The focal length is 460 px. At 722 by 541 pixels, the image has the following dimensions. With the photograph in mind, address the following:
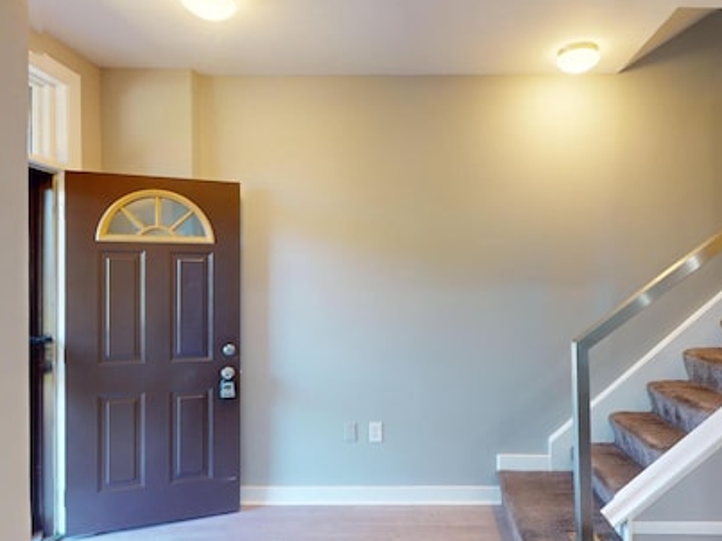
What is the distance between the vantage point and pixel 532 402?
2.67 metres

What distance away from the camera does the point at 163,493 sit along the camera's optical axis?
2646mm

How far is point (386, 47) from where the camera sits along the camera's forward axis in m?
2.51

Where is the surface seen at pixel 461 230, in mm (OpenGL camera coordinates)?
(623, 241, -2771)

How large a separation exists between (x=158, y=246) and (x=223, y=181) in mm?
520

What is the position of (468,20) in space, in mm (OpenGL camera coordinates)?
(522, 1179, -2189)

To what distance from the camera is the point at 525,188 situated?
2.72 meters

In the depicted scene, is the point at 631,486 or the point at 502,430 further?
the point at 502,430

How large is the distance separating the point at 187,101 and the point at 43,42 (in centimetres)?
67

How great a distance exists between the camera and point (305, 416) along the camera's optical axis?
2.85m

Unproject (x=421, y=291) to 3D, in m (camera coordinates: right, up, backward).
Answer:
(0.39, -0.13, -2.79)

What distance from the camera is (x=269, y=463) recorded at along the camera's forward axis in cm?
286

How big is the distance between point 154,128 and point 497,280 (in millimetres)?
2211

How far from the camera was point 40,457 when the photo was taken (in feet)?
8.44

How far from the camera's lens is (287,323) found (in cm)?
288

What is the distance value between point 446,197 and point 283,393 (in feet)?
5.05

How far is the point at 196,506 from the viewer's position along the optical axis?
8.78 feet

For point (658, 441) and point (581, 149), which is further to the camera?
point (581, 149)

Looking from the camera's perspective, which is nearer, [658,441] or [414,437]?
[658,441]

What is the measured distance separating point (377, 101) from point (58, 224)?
1854 mm

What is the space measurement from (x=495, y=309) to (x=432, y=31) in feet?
5.08
